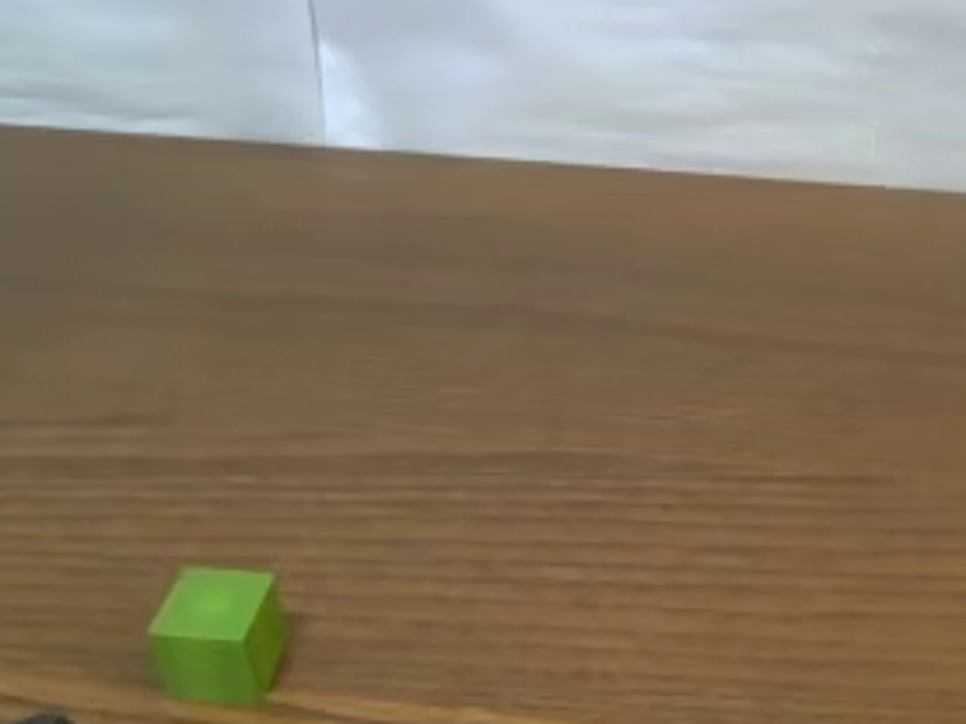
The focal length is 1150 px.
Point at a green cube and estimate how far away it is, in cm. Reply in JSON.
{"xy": [215, 638], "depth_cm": 31.0}
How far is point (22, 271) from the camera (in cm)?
51.6
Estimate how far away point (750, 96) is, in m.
0.617
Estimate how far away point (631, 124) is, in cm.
63.1
